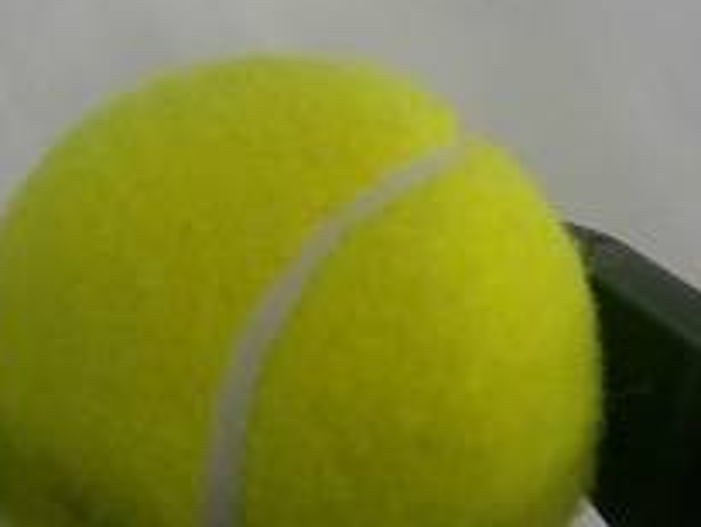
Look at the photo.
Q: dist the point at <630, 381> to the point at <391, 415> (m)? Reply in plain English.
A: The 3D distance between the point at <630, 381> and the point at <391, 415> comes to 0.036 m.
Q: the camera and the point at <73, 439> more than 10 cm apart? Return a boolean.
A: false
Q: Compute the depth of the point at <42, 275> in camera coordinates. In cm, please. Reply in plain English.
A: The depth of the point at <42, 275> is 6.4 cm.
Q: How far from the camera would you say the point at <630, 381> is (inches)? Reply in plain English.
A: The point at <630, 381> appears at a camera distance of 3.4 in.
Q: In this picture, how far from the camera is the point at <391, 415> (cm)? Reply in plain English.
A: The point at <391, 415> has a depth from the camera of 6.2 cm.
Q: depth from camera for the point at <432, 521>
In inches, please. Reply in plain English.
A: The range from the camera to the point at <432, 521> is 2.5 in.
